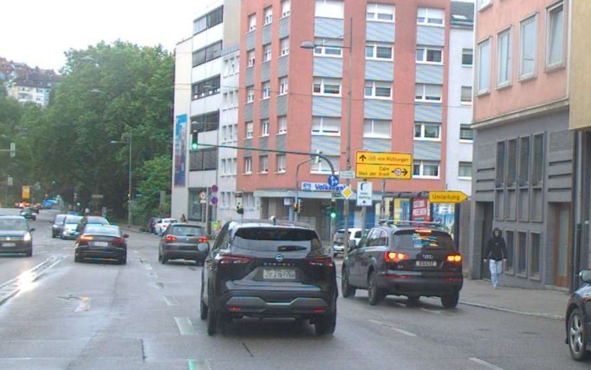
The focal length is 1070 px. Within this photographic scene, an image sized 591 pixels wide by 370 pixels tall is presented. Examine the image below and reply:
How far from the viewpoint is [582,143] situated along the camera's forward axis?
2722 cm

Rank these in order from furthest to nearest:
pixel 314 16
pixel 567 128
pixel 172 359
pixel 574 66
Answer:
1. pixel 314 16
2. pixel 567 128
3. pixel 574 66
4. pixel 172 359

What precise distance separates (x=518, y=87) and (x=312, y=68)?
4783 cm

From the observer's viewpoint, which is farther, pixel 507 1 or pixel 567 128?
pixel 507 1

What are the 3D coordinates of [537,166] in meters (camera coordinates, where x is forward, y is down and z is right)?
(31.02, -0.52, 7.08)

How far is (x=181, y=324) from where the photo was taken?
1703 cm

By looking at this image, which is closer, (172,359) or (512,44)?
(172,359)

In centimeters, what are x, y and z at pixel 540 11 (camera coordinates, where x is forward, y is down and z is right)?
(3079, -481, 709)

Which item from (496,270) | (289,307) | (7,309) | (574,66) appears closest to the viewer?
(289,307)

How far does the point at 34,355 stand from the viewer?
1278 centimetres

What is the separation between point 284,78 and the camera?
265 ft

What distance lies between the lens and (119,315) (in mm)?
18710

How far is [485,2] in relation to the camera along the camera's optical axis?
36594 millimetres

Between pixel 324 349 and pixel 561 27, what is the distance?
17.8m

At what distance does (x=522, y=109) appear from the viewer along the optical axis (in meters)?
32.1

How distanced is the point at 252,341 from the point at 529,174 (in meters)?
18.9

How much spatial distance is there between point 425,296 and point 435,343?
25.9 ft

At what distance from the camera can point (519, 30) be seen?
1287 inches

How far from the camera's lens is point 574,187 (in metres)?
27.8

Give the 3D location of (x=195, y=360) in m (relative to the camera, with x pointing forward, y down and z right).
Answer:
(12.56, 1.93, -1.14)

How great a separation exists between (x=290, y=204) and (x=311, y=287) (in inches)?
2558

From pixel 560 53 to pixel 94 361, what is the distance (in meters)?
19.8

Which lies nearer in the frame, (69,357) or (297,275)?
(69,357)
